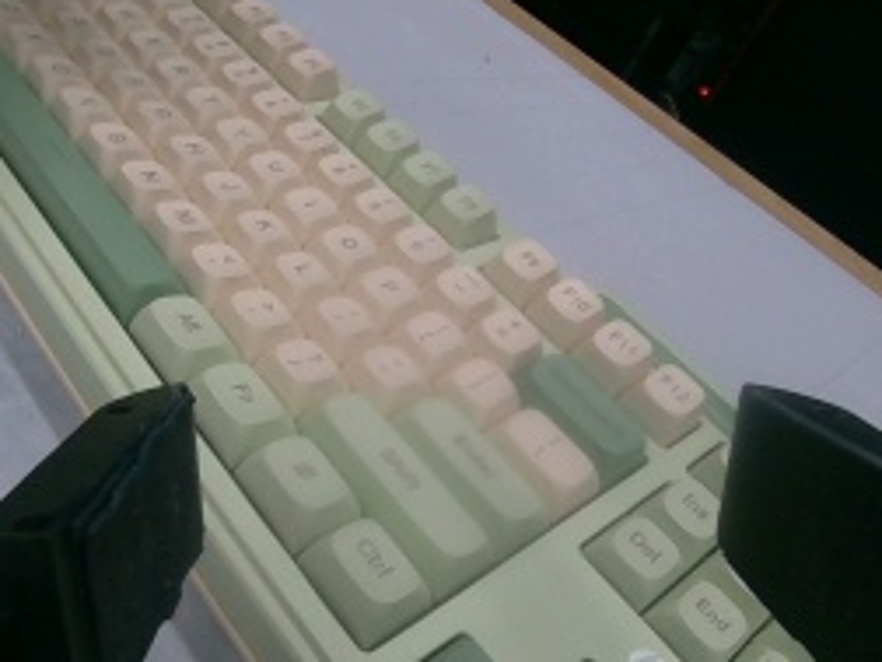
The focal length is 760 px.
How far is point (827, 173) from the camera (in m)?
1.596
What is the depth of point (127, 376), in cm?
16.8
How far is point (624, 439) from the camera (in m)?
0.188
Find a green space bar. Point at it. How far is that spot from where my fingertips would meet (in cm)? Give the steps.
Where the fingertips would meet: pixel (461, 454), depth ≈ 11.2 cm
Green space bar: pixel (117, 253), depth ≈ 18.3 cm
Forward = object depth − fingertip depth = 18.3 − 11.2 = 7.1 cm
Right of the fingertips ≈ -7.7 cm
Down from the fingertips ≈ -4.4 cm
Total distance = √(forward² + right² + down²) = √(7.1² + (-7.7)² + (-4.4)²) = 11.4 cm
